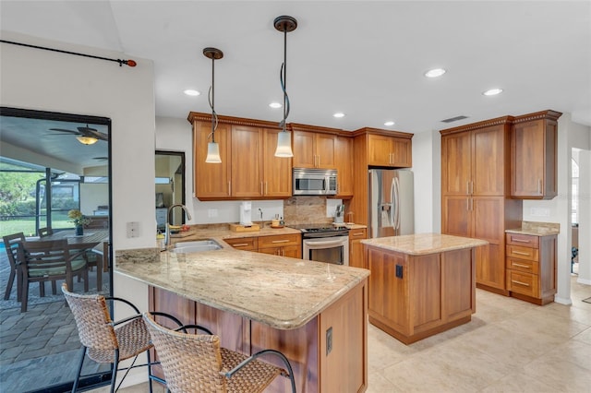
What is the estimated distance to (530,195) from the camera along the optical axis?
12.4 ft

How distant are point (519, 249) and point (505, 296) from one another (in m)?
0.71

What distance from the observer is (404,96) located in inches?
123

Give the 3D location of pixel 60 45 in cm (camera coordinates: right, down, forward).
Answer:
(-163, -104, 198)

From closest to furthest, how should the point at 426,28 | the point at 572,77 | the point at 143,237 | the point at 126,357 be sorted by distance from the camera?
the point at 126,357, the point at 426,28, the point at 143,237, the point at 572,77

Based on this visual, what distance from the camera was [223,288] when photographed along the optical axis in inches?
57.9

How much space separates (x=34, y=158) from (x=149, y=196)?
2.54 ft

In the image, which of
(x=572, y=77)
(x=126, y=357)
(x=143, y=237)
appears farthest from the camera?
(x=572, y=77)

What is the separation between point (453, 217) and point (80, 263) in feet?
15.7

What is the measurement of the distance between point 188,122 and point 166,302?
8.70 ft

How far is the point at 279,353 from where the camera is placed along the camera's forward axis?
1.27 metres

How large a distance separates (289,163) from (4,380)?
138 inches

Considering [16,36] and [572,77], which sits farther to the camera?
[572,77]

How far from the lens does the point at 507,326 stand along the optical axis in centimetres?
311

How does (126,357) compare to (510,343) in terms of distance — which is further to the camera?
(510,343)

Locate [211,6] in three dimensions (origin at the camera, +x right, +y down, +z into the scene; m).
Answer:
(-0.48, -1.08, 1.63)

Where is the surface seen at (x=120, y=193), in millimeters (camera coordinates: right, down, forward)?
(-1300, -24, 2127)

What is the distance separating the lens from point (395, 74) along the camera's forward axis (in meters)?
2.54

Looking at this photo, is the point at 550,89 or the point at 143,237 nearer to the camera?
the point at 143,237

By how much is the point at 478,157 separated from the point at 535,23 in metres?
2.76

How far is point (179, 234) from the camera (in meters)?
3.62

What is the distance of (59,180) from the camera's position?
2039 mm

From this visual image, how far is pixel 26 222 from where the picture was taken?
198cm
